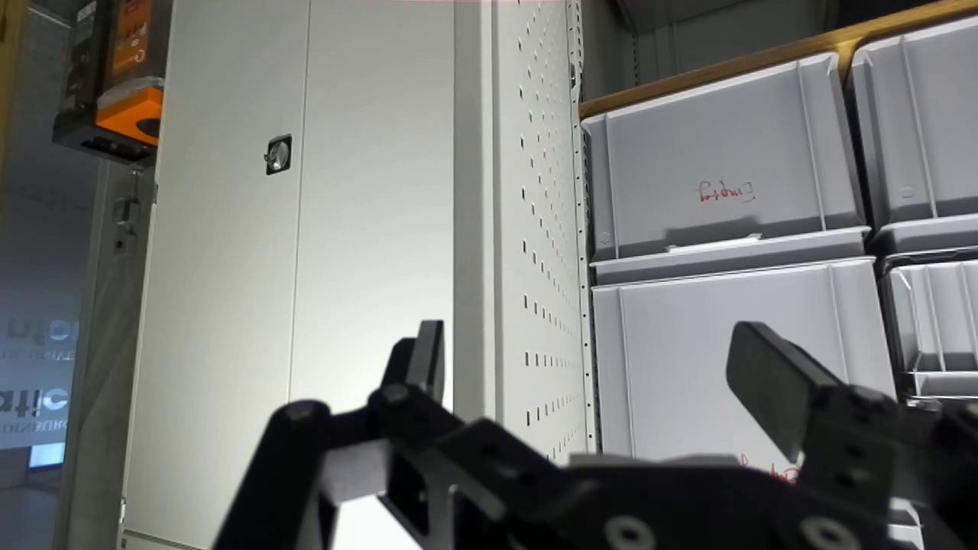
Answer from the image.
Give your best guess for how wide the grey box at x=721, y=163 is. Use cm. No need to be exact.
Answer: Approx. 25 cm.
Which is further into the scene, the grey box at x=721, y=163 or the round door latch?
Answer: The round door latch.
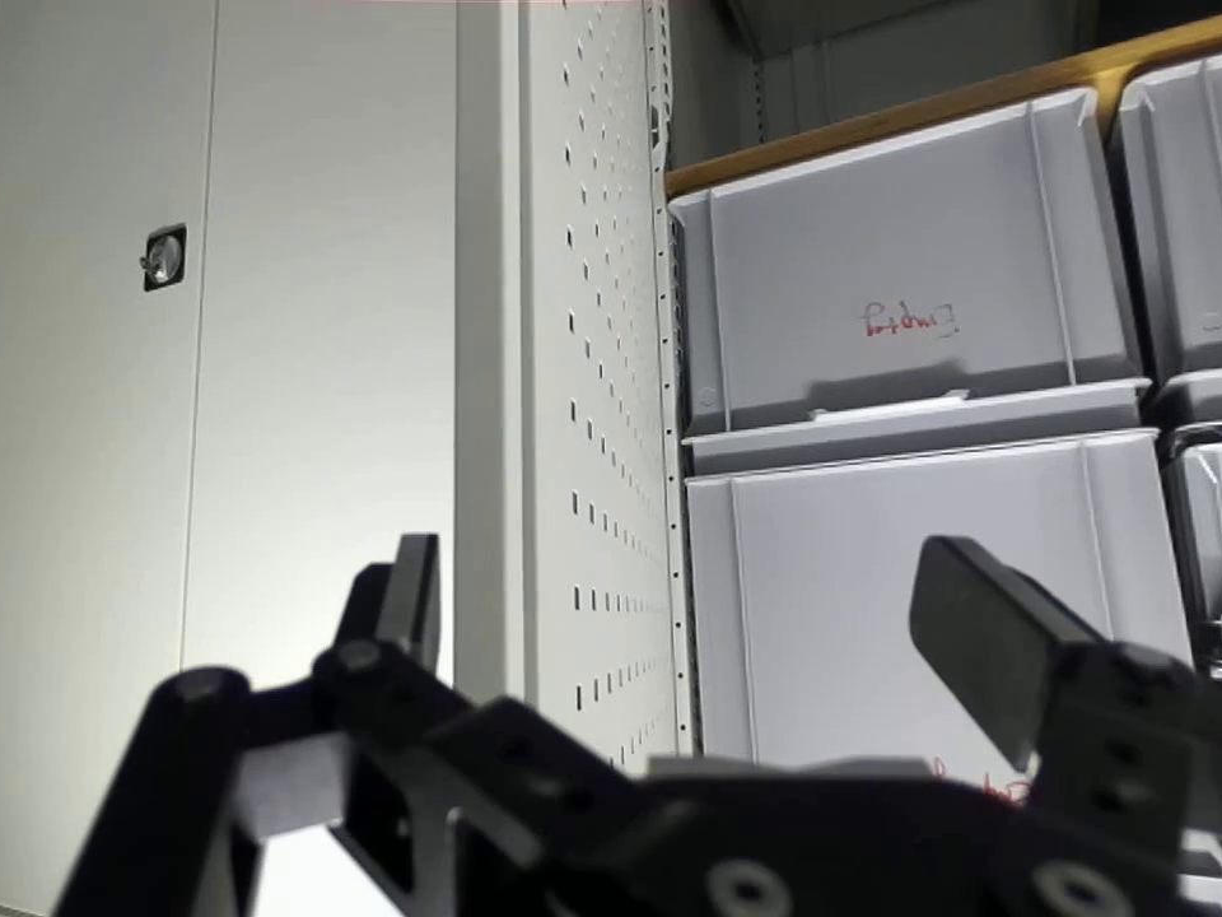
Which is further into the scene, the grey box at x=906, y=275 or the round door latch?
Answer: The round door latch.
